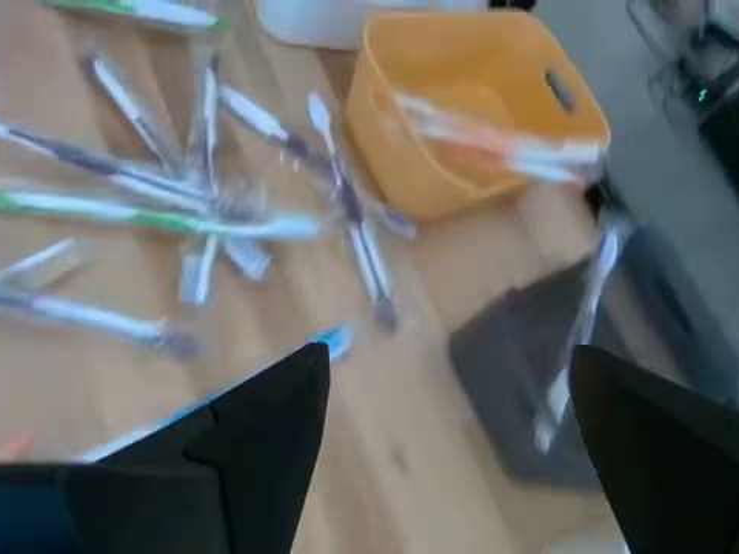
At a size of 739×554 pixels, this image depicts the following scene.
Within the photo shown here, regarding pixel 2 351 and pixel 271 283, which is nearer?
pixel 2 351

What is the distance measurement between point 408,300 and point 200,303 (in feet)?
0.46

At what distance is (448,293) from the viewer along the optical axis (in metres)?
0.38

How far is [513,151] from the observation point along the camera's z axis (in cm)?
38.2

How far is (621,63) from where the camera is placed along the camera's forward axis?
7.986ft

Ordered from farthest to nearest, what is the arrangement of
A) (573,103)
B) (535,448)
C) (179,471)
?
1. (573,103)
2. (535,448)
3. (179,471)

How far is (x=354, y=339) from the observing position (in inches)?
13.17

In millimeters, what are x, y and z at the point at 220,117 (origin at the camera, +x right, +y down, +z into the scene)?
(-104, -112, 360)

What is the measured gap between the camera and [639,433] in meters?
0.08

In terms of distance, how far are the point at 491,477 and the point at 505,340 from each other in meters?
0.09

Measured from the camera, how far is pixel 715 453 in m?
0.06

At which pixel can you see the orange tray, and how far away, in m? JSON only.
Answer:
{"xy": [504, 77], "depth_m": 0.465}

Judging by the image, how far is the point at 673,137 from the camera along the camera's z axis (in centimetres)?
235.4

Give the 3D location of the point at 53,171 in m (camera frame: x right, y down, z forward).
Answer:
(-0.183, -0.061, 0.302)

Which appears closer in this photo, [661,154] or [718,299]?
[718,299]

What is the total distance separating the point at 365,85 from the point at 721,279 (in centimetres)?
229.2

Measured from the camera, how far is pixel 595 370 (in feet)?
0.30

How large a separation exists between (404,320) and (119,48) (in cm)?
26.9
